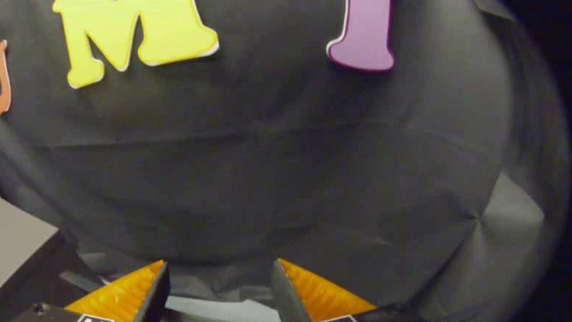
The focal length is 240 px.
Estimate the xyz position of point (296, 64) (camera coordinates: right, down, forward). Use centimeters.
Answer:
(2.6, -17.7, 35.4)

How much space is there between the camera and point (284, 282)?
11.3 centimetres

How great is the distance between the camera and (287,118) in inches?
16.17

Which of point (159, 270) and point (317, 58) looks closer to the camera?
point (159, 270)

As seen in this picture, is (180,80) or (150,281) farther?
(180,80)

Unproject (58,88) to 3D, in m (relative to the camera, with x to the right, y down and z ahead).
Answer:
(-0.527, -0.226, 0.341)

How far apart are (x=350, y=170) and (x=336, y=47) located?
0.863ft

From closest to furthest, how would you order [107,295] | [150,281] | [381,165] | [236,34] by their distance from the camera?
1. [107,295]
2. [150,281]
3. [236,34]
4. [381,165]

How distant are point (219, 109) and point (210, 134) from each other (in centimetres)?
6.2

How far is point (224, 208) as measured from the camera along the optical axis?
21.09 inches

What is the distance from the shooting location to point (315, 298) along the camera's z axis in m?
0.096

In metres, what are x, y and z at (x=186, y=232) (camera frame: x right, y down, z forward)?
(-0.270, 0.232, 0.591)

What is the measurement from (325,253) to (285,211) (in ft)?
0.688

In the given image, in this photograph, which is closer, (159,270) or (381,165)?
(159,270)

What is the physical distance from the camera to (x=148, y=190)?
1.657 ft

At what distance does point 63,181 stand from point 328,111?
2.606 ft

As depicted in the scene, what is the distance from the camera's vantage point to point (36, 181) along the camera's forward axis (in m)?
0.495

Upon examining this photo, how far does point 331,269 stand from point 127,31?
2.773ft

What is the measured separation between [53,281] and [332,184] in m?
0.512

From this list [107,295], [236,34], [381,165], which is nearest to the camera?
[107,295]

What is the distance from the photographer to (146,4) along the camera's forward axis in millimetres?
262

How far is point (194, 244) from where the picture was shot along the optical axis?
61.9 cm

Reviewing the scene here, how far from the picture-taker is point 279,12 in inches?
11.76
